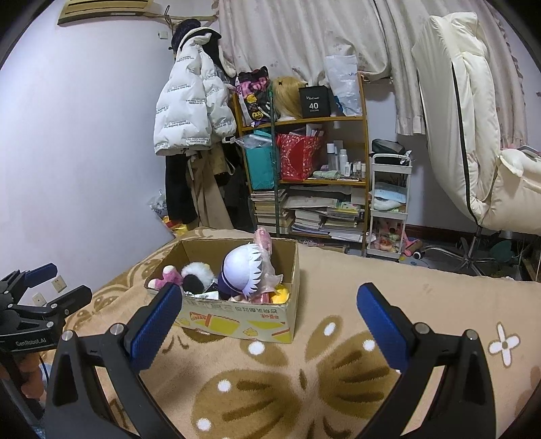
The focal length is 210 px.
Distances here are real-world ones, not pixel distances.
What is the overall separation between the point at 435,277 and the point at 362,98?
0.800 m

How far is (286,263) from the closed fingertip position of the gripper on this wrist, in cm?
26.2

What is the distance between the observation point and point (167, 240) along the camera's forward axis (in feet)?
4.601

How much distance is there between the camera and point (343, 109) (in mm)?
844

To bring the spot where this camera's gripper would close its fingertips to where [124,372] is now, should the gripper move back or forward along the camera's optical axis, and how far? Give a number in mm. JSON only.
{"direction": "back", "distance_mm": 88}

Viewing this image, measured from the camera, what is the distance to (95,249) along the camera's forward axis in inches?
37.61

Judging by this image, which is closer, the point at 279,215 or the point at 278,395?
the point at 278,395

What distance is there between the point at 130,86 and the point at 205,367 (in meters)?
1.556

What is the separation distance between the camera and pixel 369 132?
1.032m

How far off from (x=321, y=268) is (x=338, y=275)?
0.044 meters

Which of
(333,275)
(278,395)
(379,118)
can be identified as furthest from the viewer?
(379,118)

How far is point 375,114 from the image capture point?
968 mm

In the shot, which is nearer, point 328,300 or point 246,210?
point 328,300

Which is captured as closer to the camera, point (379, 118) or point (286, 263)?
point (286, 263)

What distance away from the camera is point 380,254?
1010mm

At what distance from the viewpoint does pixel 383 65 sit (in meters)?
0.705

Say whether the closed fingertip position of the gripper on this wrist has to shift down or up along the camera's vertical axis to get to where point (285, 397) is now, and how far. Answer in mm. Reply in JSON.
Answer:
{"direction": "down", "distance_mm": 204}

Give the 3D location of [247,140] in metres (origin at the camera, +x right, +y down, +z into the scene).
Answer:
(-0.120, -0.453, 1.060)

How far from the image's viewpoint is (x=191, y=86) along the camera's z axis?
82.7 cm

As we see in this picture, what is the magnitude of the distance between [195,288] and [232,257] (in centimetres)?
10.9

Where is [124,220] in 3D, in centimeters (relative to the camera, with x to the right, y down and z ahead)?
(-93.0, -2.3, 111.5)

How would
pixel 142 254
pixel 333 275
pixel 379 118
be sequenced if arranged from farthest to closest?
1. pixel 142 254
2. pixel 379 118
3. pixel 333 275

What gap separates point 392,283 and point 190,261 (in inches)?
17.23

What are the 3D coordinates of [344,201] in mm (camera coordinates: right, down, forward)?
(415, -126, 1103)

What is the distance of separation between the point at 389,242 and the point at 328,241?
1.190 feet

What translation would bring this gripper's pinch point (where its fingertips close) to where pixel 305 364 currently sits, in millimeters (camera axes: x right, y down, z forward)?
(53, 174, 128)

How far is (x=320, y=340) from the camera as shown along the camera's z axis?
291 mm
